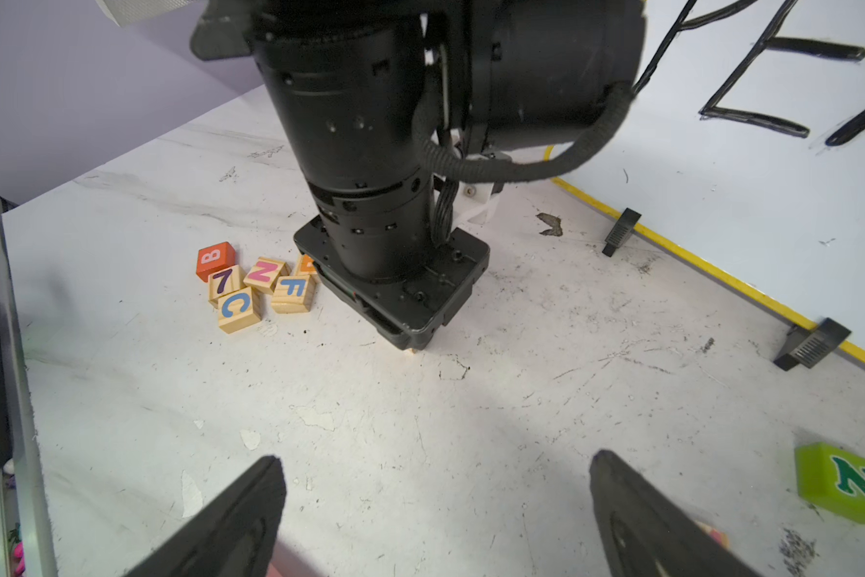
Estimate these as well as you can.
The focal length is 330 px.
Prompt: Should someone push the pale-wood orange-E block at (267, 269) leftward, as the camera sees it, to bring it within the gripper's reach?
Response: No.

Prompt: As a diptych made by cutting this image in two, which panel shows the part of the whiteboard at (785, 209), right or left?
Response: Right.

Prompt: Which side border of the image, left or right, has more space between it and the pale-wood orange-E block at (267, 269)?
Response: Right.

